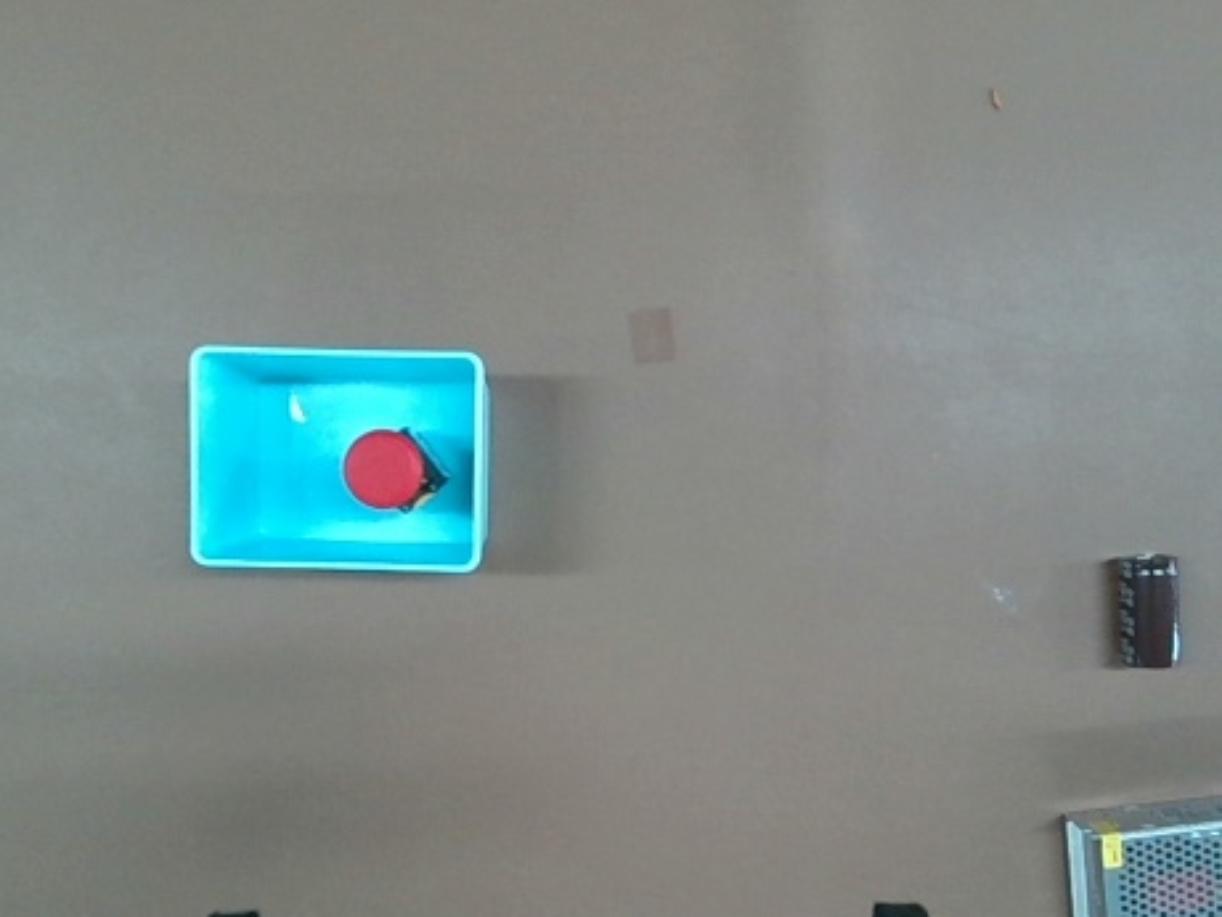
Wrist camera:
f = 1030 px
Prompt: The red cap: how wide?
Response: 3.8 centimeters

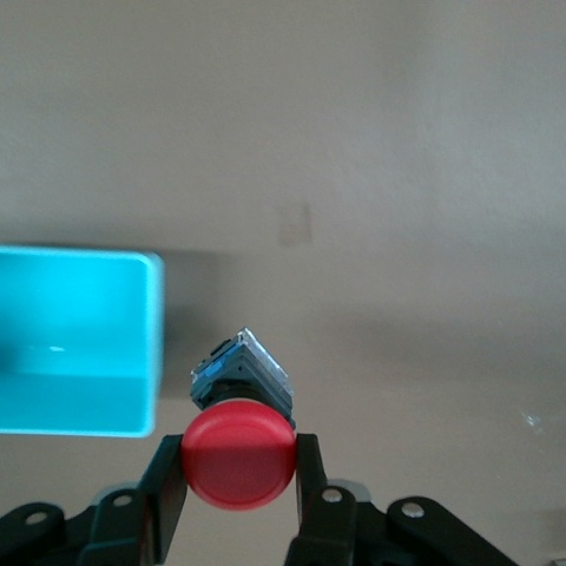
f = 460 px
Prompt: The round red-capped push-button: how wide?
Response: 3.6 centimeters

